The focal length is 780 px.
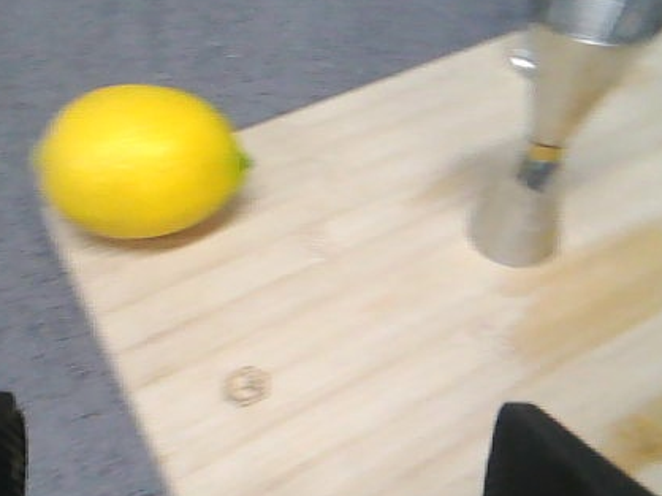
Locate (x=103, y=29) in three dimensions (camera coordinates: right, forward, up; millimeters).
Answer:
(-146, 490, 141)

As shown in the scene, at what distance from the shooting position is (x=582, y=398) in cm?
30.4

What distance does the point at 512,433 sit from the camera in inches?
4.31

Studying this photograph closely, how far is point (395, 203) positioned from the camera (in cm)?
37.0

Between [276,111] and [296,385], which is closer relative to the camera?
[296,385]

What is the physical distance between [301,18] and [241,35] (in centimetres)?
4.3

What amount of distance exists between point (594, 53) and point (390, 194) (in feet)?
0.42

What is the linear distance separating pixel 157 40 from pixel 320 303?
243 millimetres

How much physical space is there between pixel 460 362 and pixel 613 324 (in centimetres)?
6.6

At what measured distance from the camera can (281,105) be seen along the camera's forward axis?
0.45 metres

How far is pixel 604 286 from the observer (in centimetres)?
34.2

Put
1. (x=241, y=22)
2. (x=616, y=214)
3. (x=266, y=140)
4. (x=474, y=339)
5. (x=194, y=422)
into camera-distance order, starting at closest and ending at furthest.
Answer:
(x=194, y=422)
(x=474, y=339)
(x=616, y=214)
(x=266, y=140)
(x=241, y=22)

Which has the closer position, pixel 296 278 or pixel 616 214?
pixel 296 278

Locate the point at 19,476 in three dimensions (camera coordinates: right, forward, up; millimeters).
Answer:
(-43, 105, -31)

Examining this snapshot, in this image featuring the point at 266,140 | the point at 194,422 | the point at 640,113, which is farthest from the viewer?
the point at 640,113

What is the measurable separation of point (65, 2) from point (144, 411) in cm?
33.3

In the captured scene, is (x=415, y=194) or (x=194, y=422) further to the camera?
(x=415, y=194)

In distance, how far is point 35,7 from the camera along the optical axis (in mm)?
504

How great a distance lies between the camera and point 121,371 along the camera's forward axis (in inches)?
11.85

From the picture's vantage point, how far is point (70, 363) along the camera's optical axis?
0.32 metres

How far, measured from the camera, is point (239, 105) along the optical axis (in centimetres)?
44.4

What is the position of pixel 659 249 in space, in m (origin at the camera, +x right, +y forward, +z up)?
(0.143, 0.358, 0.000)

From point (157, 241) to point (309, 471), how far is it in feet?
0.42
